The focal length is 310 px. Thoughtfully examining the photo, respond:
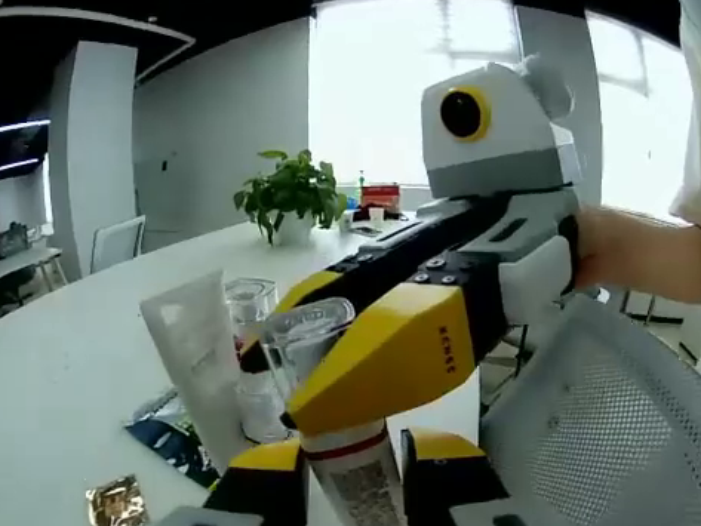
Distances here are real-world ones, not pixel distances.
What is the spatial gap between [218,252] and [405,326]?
3.425 ft

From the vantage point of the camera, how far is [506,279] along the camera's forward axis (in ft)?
0.26

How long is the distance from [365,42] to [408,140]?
94.7cm

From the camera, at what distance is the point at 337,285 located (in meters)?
0.11

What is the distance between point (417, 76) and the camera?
2.10 meters

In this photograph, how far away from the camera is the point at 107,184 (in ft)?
6.94

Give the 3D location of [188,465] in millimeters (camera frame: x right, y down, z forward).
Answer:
(-152, 184, 216)

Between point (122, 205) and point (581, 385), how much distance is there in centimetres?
321.2

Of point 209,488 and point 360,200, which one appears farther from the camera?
point 360,200

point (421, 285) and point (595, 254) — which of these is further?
point (595, 254)

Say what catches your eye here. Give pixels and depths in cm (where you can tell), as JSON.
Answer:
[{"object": "potted plant", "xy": [291, 193], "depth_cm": 97.1}, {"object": "clear-capped bottle", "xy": [249, 304]}, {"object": "grey mesh chair", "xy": [629, 452]}, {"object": "white pump bottle", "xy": [360, 485], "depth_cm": 8.4}, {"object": "dark sachet", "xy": [169, 437], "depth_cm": 24.5}, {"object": "gold foil packet", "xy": [117, 504]}]

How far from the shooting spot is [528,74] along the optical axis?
0.361ft

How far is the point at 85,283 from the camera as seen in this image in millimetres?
730

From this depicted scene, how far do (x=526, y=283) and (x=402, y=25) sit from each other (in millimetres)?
2761

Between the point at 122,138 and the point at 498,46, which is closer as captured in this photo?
the point at 498,46

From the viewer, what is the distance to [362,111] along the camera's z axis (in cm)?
230.8

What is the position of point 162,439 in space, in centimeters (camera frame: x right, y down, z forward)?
(-19.6, 17.7, 24.1)

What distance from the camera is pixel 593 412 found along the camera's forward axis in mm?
152
